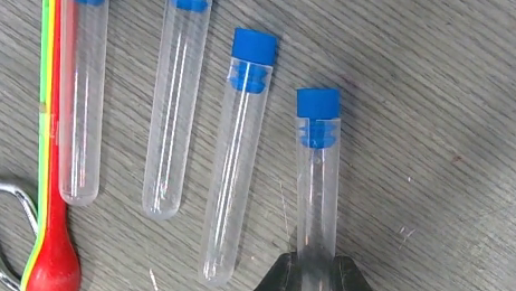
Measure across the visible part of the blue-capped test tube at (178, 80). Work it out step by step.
Actual span ≈ 1.4 cm
Edges: (157, 77), (198, 83)
Span in the image = √((198 - 157)² + (83 - 77)²) = 41 px
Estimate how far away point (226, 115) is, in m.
0.142
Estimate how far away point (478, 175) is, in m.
0.136
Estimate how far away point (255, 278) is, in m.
0.158
